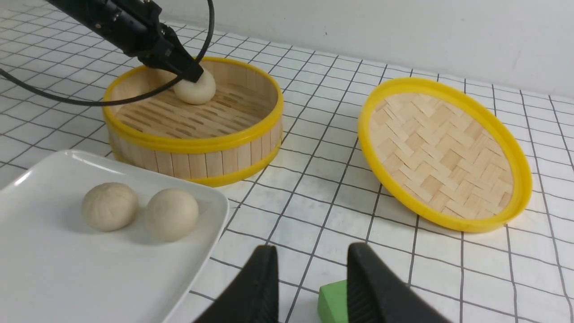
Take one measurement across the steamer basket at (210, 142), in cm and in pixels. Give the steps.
True size ≈ 20.1 cm
Edge pixels: (131, 164), (280, 90)
Size in the image = √((280 - 131)² + (164 - 90)²) = 166 px
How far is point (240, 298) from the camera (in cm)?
8.6
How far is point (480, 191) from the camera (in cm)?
48.2
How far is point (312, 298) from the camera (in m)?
0.366
